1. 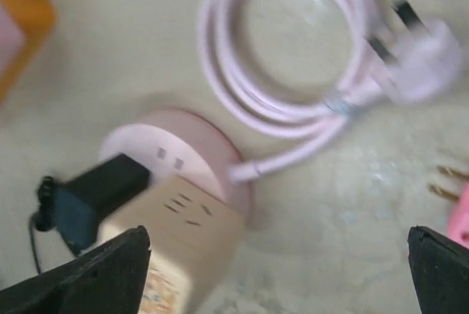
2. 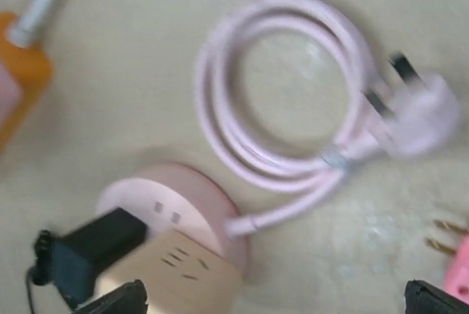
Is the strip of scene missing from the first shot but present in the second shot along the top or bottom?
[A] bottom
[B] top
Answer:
B
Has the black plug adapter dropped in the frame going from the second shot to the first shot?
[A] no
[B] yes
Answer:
A
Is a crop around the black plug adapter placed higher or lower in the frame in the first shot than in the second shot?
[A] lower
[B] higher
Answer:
B
